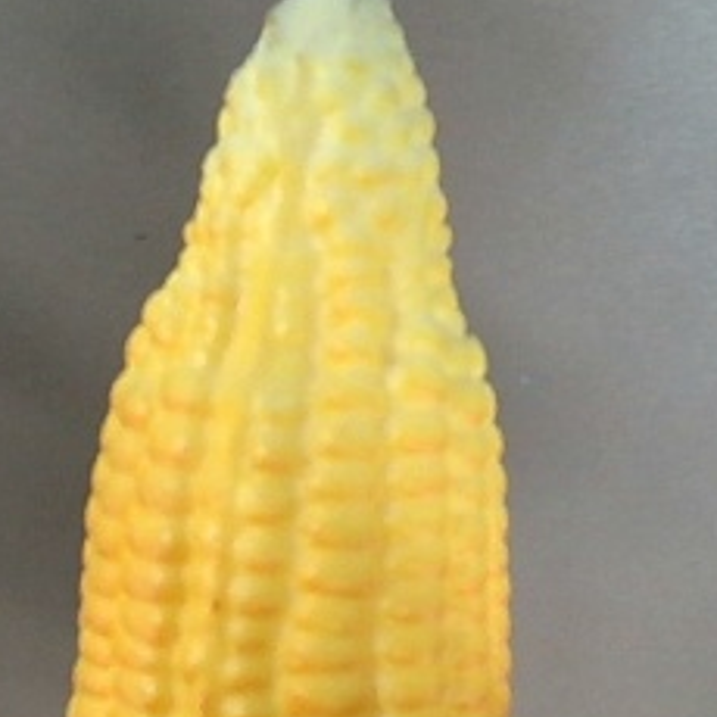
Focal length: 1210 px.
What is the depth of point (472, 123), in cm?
27.9
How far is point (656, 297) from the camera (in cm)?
28.6
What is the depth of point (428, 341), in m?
0.114
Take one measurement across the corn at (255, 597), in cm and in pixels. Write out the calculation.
Physical size ≈ 4.3 cm
Opposite edges: (81, 586), (507, 614)
Size in pixels = √((507 − 81)² + (614 − 586)²) = 427 px
